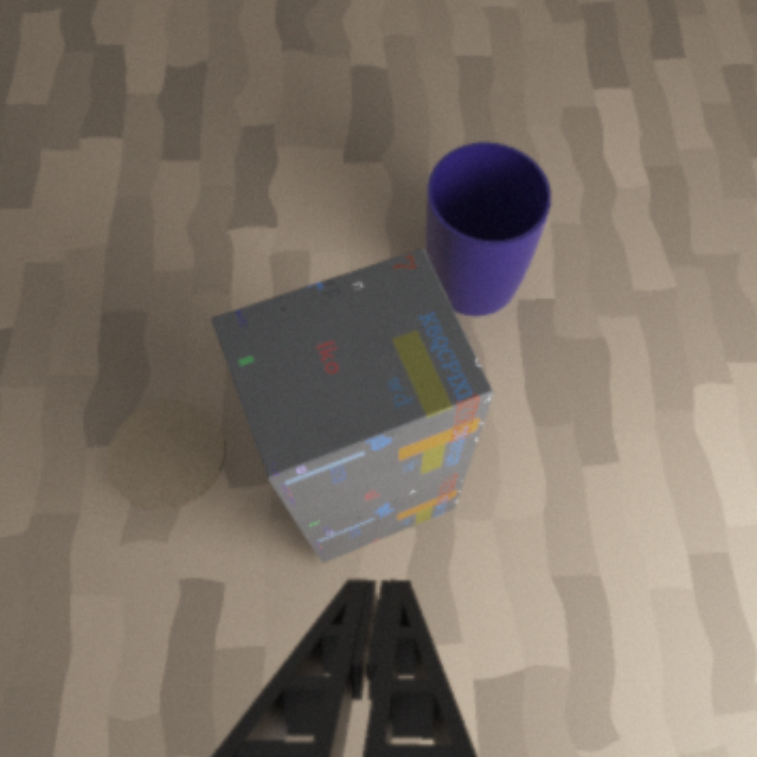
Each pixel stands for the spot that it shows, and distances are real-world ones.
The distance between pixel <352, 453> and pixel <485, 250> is 23.2 cm.
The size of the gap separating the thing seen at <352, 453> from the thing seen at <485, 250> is 9.3 cm.
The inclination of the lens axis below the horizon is 66 deg.
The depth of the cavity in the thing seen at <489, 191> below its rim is 11.1 cm.
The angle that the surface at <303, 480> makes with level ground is 90 deg.
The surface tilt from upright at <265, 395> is 90 deg.
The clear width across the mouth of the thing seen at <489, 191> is 8.3 cm.
